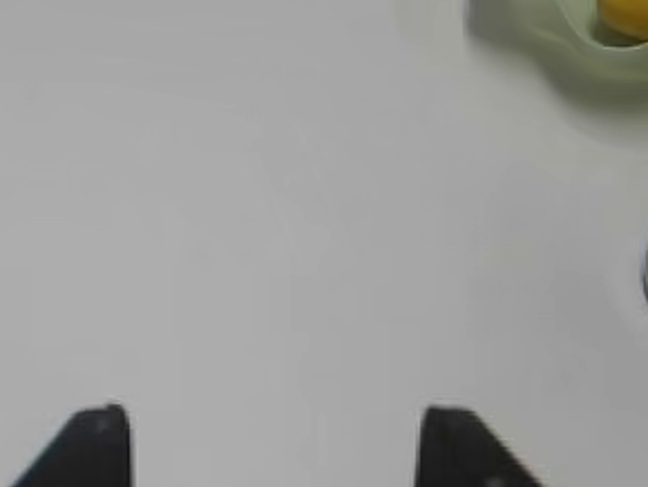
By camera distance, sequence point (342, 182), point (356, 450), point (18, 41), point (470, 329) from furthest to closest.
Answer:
point (18, 41) → point (342, 182) → point (470, 329) → point (356, 450)

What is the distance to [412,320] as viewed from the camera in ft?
1.46

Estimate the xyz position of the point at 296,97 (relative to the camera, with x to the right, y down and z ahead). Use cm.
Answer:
(-1.3, -7.1, 52.6)

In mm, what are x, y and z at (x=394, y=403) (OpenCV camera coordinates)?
(26, 60, 418)

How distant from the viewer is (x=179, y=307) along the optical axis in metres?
0.44

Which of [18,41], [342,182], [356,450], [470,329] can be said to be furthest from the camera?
[18,41]

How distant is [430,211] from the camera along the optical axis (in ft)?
1.59

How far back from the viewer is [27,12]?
55.4cm

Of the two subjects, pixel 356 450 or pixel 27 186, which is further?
pixel 27 186

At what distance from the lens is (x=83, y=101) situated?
20.21 inches

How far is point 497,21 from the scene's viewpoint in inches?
22.62

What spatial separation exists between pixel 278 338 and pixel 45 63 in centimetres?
19.8

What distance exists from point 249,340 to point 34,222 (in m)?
0.11

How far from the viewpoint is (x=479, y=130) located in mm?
520

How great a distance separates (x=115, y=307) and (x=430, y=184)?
0.498 ft

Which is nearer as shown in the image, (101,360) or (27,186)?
(101,360)

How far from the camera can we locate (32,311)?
432mm

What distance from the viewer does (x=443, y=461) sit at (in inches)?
4.14

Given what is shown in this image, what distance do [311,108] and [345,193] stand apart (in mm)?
57

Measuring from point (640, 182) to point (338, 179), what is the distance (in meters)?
0.14

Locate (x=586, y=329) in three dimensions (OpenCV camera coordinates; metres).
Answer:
(0.104, 0.034, 0.447)

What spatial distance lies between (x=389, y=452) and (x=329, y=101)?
18.9 centimetres
